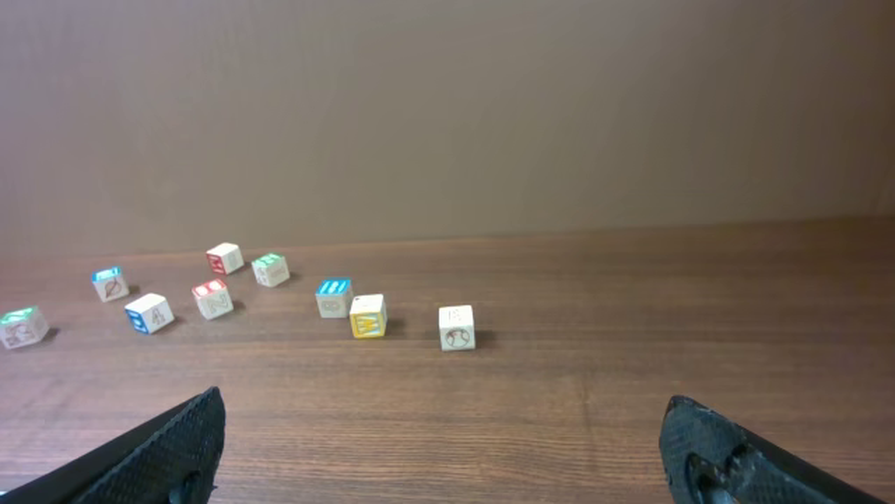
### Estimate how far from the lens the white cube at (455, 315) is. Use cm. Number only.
40.9

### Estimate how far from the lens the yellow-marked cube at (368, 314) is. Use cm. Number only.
43.1

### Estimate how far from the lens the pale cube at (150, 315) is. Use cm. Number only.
48.3

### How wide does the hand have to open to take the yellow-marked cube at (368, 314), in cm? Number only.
3.5

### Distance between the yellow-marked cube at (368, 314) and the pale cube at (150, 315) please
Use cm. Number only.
24.9

